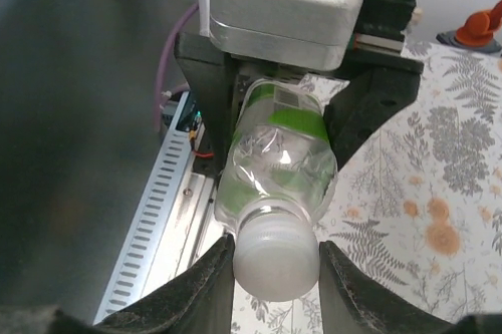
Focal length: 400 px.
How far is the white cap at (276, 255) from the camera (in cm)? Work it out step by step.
Actual size ~ 3.3 cm
Endpoints: (276, 212), (276, 301)
Size in pixels = 301 - 212 = 89 px
Distance from the camera = focal length * actual size / size in pixels = 400 * 3.3 / 89 = 14.8 cm
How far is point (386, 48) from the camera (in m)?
0.166
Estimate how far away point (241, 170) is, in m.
0.177
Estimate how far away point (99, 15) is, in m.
0.630
